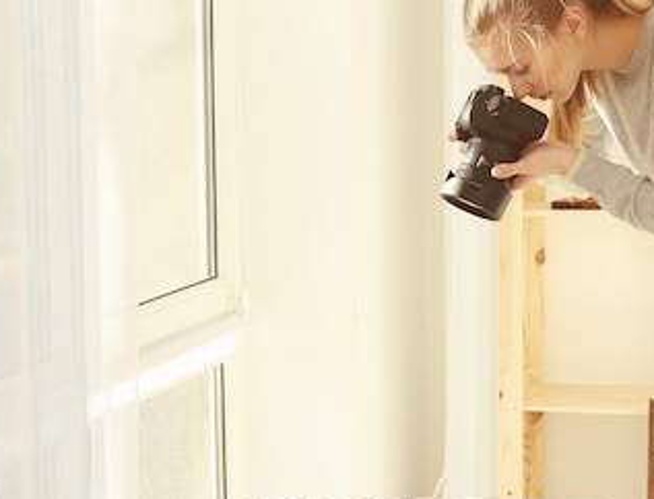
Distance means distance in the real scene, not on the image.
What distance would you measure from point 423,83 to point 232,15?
78cm

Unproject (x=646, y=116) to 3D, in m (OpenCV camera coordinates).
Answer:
(0.45, -0.19, 2.24)

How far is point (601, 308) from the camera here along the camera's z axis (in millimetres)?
3750

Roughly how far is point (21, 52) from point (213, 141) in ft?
4.50

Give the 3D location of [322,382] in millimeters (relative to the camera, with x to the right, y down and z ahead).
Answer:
(-8, 257, 3053)

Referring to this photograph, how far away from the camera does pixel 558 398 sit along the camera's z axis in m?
3.59

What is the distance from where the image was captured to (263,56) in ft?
9.92

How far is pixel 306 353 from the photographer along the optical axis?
306cm

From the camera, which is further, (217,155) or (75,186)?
(217,155)

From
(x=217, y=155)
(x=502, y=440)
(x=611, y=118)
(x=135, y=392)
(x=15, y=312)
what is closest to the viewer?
(x=15, y=312)

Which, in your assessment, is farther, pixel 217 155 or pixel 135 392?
pixel 217 155

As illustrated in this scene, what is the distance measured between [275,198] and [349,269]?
0.20 meters

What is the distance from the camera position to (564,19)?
7.04 feet

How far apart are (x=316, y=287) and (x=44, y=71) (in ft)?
4.64

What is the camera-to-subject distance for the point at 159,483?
283cm

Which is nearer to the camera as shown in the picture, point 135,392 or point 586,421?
point 135,392

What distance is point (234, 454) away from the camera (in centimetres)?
305

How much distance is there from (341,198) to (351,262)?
0.12 meters

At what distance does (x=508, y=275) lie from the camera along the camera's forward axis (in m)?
3.47

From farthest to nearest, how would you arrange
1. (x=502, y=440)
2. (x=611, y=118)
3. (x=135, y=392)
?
(x=502, y=440), (x=611, y=118), (x=135, y=392)

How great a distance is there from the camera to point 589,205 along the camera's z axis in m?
3.50

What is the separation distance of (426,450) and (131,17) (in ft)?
6.38

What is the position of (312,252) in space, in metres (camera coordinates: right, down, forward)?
(-0.03, 0.01, 3.04)
